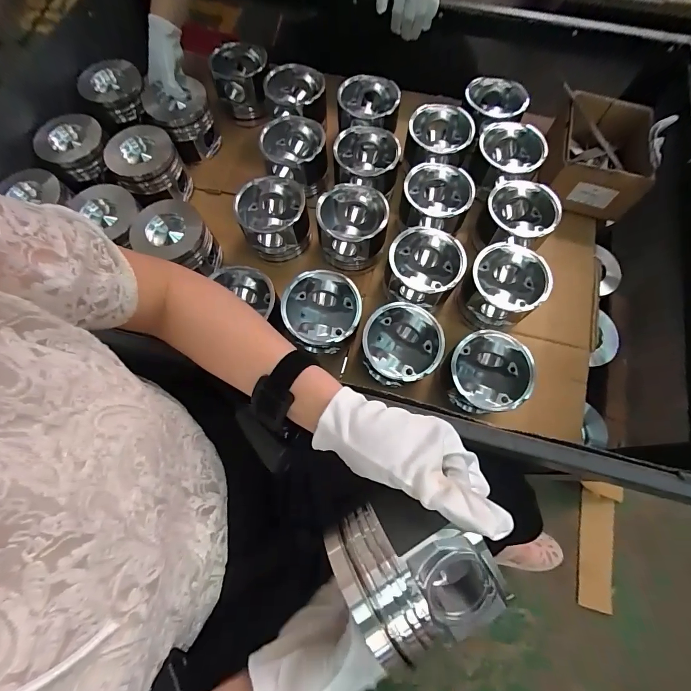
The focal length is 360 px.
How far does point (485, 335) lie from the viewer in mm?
507

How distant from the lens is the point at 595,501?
0.973 m

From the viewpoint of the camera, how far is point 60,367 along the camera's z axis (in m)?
0.210

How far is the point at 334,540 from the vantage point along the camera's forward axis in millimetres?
270

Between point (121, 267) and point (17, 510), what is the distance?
0.581ft

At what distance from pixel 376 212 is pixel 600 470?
0.470 metres

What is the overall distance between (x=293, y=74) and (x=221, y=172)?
0.242m

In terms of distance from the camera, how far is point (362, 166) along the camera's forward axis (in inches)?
23.83

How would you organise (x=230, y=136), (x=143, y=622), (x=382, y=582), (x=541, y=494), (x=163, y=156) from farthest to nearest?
1. (x=541, y=494)
2. (x=230, y=136)
3. (x=163, y=156)
4. (x=382, y=582)
5. (x=143, y=622)

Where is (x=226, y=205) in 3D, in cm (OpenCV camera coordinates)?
(-22.7, -26.7, 69.4)

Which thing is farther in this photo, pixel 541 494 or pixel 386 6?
pixel 541 494

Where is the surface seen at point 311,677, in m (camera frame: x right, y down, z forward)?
(-0.025, 0.243, 0.265)

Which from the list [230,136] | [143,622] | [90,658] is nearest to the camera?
[90,658]

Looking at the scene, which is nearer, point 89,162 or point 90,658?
point 90,658

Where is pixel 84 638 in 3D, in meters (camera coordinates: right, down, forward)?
(-0.132, 0.149, 0.184)

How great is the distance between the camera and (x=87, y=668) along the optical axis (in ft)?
0.607

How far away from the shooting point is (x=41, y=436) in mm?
194

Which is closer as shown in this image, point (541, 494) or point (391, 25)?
point (391, 25)

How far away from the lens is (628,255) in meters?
0.693

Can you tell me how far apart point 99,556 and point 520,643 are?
44.28 inches

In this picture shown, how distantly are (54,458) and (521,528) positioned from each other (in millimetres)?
727

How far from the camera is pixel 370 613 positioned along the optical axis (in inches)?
9.63

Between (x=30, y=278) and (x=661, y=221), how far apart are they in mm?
855
